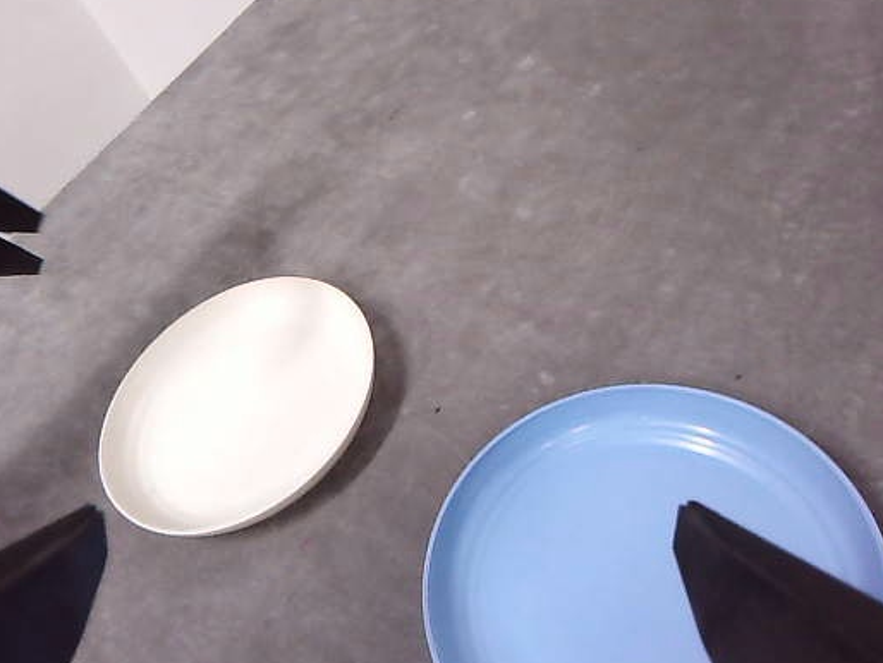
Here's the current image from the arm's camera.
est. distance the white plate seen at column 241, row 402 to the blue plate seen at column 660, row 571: 0.289 m
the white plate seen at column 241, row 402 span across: 0.197 m
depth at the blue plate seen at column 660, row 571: 0.362 m
